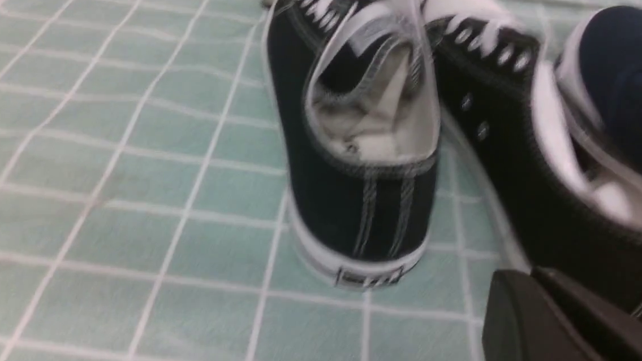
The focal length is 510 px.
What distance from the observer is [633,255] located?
186 millimetres

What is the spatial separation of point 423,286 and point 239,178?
0.379ft

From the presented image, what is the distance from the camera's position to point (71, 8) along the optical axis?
1.264ft

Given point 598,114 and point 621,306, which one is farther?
point 598,114

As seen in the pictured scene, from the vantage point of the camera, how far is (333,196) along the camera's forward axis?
0.21m

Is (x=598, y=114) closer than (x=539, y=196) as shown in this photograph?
No

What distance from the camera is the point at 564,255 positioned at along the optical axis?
21.0cm

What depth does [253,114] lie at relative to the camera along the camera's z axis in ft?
1.06

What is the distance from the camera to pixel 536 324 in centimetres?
9.3

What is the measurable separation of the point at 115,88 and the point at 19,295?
0.486ft

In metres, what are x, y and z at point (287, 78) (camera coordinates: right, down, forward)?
(-0.018, -0.054, 0.273)

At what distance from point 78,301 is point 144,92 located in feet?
0.48

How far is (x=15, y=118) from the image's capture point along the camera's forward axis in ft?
0.99

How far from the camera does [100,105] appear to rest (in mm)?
316

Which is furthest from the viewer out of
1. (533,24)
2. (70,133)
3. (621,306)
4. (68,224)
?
(533,24)

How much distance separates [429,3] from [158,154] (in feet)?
0.67

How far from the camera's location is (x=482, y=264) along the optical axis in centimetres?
25.9

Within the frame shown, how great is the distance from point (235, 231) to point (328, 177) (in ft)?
0.25

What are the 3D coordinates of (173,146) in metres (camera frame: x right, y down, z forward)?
(-0.086, -0.020, 0.299)

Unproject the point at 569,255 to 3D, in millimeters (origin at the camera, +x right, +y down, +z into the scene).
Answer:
(101, 30, 207)

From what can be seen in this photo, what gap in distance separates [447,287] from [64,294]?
17.7 centimetres

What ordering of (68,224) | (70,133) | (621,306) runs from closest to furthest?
(621,306), (68,224), (70,133)

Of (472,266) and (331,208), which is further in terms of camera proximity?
(472,266)
